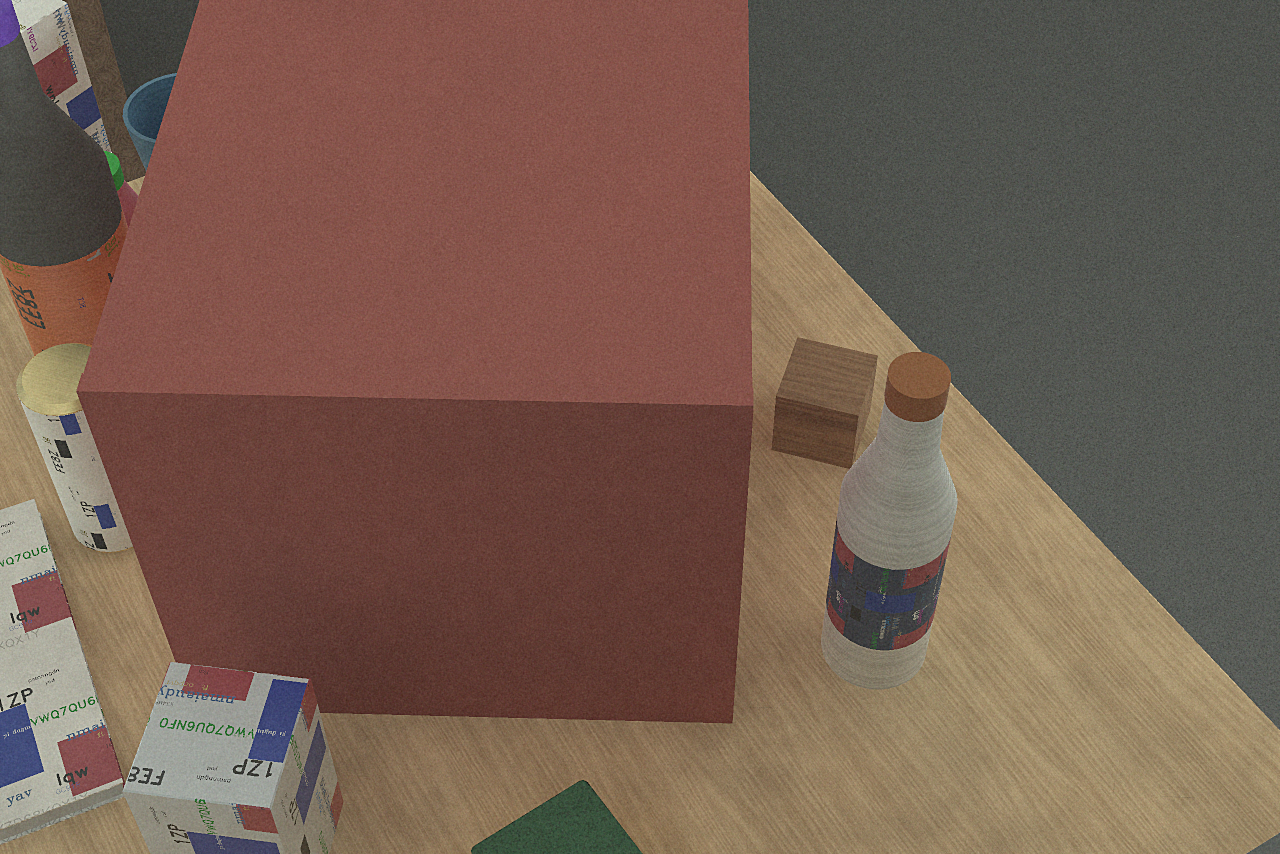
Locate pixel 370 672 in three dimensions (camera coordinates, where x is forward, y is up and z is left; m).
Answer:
(0.972, -0.132, 0.145)

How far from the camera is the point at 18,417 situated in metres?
1.15

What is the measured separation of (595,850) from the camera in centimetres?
91.3

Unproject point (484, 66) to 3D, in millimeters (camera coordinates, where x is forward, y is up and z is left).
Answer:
(949, 190, 82)

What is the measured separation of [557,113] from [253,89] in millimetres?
160

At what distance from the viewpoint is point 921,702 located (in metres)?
1.01

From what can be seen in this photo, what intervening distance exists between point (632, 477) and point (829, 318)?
0.40 meters

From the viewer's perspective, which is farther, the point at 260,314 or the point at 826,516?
the point at 826,516

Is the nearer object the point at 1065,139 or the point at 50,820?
the point at 50,820

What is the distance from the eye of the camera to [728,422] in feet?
2.64

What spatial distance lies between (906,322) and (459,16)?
1.43 m

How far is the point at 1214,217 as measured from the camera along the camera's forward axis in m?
2.46

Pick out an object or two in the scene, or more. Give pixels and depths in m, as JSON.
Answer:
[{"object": "block", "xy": [823, 402], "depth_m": 1.084}]

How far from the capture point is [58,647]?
1017 millimetres

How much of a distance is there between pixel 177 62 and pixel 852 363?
1.86 metres

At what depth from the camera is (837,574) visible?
3.155 ft

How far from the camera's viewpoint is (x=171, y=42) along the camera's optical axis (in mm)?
2722

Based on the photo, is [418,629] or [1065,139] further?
[1065,139]
